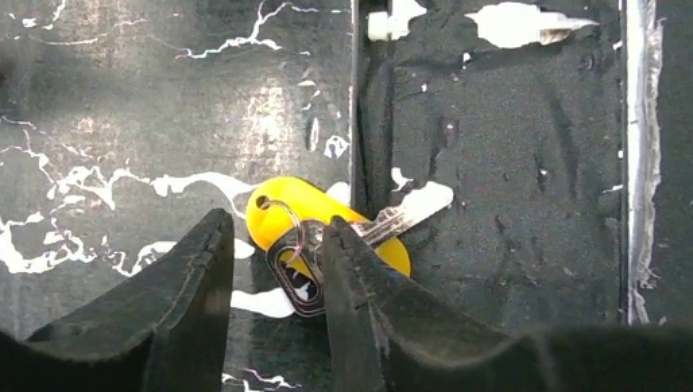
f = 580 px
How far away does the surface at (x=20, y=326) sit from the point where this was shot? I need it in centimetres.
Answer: Maybe 17.5 centimetres.
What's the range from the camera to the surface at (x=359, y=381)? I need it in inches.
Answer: Around 3.2 inches.
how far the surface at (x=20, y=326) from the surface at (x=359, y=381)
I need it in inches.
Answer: The distance is about 5.5 inches.
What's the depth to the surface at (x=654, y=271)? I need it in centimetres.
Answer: That's 15.7 centimetres.
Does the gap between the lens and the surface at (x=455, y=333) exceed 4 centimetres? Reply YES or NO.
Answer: YES
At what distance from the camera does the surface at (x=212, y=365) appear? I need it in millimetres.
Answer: Roughly 108 millimetres from the viewpoint.
